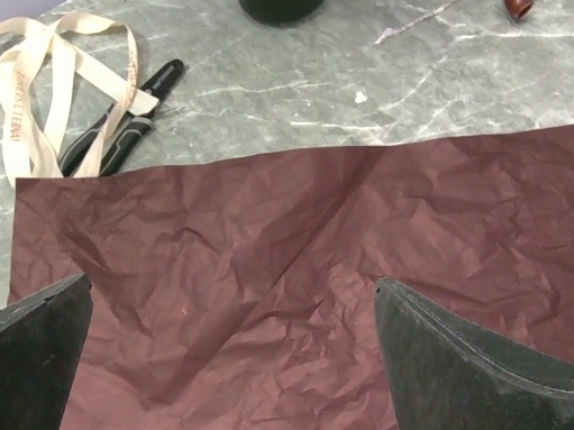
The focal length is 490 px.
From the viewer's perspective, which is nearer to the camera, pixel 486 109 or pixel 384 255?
pixel 384 255

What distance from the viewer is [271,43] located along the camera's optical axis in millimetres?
507

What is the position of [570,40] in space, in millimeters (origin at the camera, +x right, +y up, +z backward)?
(258, 159, -469)

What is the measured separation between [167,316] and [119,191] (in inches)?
4.76

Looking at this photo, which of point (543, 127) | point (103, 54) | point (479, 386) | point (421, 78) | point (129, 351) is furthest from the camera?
point (103, 54)

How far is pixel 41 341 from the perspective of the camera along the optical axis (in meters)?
0.110

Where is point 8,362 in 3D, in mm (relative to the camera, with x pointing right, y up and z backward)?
(-57, -30, -95)

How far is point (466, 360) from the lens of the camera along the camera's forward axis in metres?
0.088

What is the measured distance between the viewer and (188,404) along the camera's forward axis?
0.373 m

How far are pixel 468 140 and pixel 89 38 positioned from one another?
41.9 cm

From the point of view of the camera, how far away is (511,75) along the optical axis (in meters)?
0.461

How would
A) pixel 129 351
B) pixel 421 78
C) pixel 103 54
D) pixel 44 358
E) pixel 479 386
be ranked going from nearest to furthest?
pixel 479 386, pixel 44 358, pixel 129 351, pixel 421 78, pixel 103 54

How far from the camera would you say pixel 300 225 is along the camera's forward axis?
1.346ft

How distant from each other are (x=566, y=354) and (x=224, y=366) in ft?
0.822

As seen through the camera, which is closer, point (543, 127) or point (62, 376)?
point (62, 376)

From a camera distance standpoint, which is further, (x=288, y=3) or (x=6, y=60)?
(x=6, y=60)

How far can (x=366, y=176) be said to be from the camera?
430mm

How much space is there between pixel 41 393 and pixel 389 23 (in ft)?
1.583

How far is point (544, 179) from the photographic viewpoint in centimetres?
41.7

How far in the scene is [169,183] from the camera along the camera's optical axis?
425mm

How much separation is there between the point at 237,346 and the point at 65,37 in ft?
1.351

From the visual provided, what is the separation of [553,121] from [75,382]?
45.9cm

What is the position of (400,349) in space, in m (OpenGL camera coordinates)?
(0.028, -0.034, -0.125)
